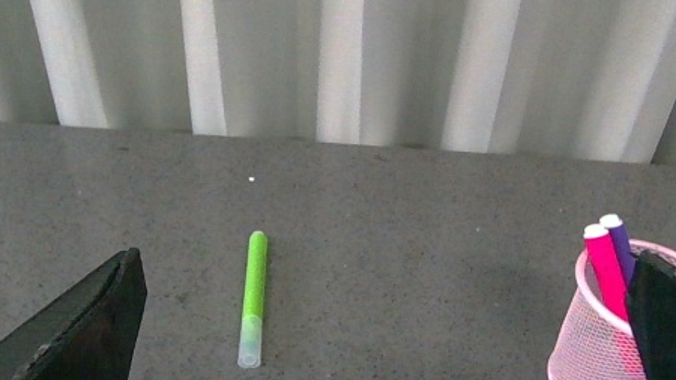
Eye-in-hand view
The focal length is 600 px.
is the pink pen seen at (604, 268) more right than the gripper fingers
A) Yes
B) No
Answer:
A)
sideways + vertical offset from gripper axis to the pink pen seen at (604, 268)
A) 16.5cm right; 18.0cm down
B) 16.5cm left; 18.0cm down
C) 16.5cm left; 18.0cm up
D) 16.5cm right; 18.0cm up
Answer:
A)
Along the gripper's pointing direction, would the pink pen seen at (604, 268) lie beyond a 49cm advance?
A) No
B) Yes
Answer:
A)
